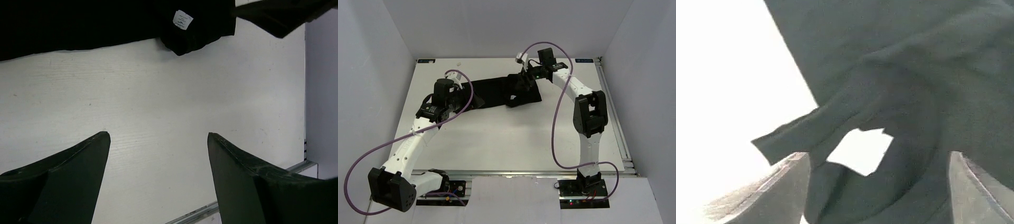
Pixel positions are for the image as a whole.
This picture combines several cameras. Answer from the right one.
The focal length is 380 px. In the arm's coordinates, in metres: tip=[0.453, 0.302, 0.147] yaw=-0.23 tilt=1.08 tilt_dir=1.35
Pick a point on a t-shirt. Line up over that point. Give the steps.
T-shirt: pixel (990, 77)
Going straight down, the gripper lands at: (888, 176)
Gap right in the picture ≈ 0.071 m
Gap up in the picture ≈ 0.067 m
Picture right, in the arm's axes = (cos(yaw), sin(yaw)) = (cos(-0.23), sin(-0.23)) = (0.974, -0.228)
Picture up, in the arm's axes = (-sin(yaw), cos(yaw)) = (0.228, 0.974)
Move = gap right × picture right + gap up × picture up = 0.071 × (0.974, -0.228) + 0.067 × (0.228, 0.974) = (0.084, 0.049) m
Target = tip + move = (0.453, 0.302) + (0.084, 0.049) = (0.537, 0.351) m
Length of the move = √(0.084² + 0.049²) = 0.097 m
Lined up before the move (within 0.02 m)? 0.097 ≥ 0.02, so no
